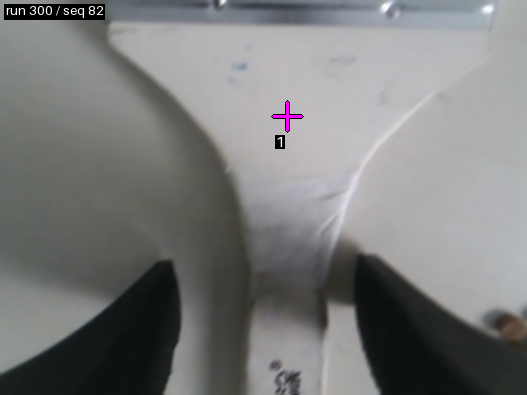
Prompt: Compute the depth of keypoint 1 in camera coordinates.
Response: 10.0 centimeters

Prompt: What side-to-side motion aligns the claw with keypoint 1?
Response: 0.5 centimeters right

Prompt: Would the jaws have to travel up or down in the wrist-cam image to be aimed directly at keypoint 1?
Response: Up

